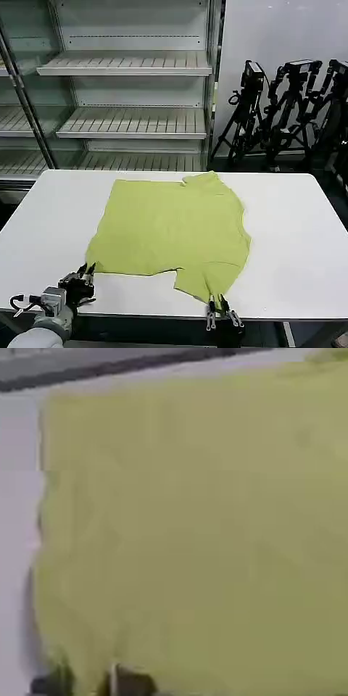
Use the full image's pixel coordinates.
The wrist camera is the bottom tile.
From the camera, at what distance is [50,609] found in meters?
0.26

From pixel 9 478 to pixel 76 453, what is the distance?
0.177ft

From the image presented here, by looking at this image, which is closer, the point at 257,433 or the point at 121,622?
the point at 121,622

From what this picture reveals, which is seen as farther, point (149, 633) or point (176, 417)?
point (176, 417)

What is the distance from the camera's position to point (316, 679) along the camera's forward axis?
228 mm

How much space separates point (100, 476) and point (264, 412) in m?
0.16

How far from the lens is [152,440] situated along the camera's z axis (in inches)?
17.43

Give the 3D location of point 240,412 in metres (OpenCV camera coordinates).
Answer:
(0.050, -0.088, 0.483)

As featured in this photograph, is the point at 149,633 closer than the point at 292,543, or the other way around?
the point at 149,633

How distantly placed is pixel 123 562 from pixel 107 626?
5.2 cm

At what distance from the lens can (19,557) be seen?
0.31 metres

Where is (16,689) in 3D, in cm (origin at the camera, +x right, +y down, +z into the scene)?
(-6.4, 6.9, 22.2)

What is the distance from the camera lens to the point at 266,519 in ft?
1.09

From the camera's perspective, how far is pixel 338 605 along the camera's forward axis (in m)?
0.27

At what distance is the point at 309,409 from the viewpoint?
0.48m

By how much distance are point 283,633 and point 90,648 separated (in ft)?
0.27

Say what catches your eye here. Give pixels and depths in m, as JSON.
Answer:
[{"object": "T-shirt", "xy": [333, 517], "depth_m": 0.331}]

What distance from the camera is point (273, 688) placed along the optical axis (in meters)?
0.22
